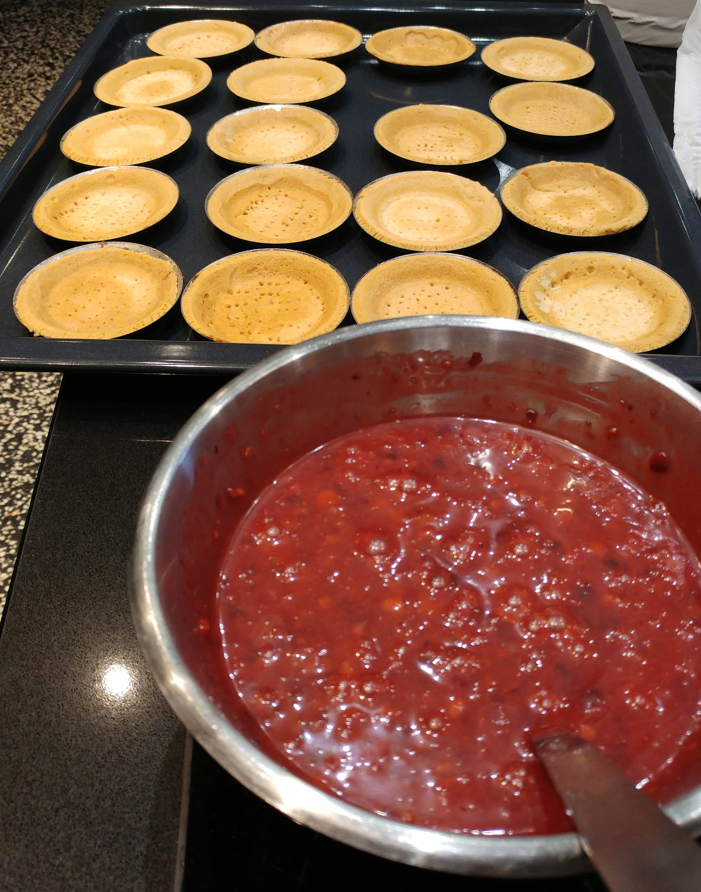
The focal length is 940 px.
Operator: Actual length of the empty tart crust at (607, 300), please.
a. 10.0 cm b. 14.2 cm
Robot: a
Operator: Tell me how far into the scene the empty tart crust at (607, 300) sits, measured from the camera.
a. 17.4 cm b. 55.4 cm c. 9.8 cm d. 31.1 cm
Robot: b
